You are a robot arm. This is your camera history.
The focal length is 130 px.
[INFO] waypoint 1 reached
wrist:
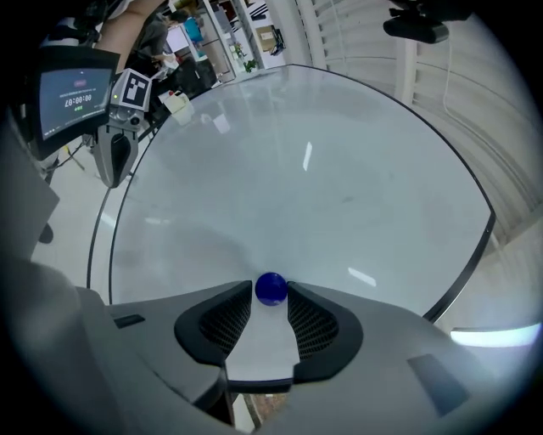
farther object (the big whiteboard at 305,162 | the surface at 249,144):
The surface at 249,144.
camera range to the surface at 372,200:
138 mm.
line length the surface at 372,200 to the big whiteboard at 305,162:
105 mm.
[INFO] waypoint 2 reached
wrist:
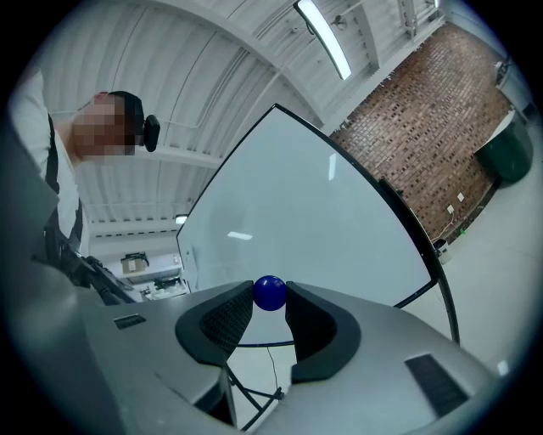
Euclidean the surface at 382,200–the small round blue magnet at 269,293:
368 mm.
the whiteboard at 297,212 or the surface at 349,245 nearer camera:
The surface at 349,245.
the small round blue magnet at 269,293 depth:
96 mm.
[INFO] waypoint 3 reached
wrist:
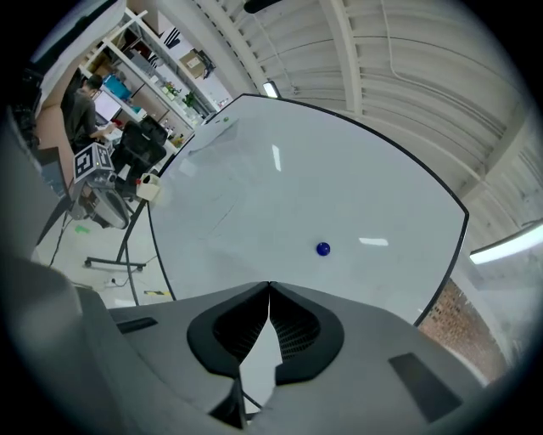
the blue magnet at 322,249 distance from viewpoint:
272 mm.
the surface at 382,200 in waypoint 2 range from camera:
278 mm.
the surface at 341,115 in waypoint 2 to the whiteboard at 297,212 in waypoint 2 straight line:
2725 mm.
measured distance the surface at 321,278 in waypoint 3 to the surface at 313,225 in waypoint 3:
122 mm.
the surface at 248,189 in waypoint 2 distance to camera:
544 mm.
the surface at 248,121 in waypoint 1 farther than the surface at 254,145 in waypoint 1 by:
41 mm.
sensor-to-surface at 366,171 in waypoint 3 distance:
288 mm.
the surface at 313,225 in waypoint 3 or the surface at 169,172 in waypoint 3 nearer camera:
The surface at 313,225 in waypoint 3.
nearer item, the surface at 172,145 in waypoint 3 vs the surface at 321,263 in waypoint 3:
The surface at 321,263 in waypoint 3.
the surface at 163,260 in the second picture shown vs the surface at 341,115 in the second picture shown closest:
The surface at 341,115 in the second picture shown.
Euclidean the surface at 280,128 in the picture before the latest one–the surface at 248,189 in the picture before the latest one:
297 mm.
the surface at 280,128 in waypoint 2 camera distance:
482 mm.
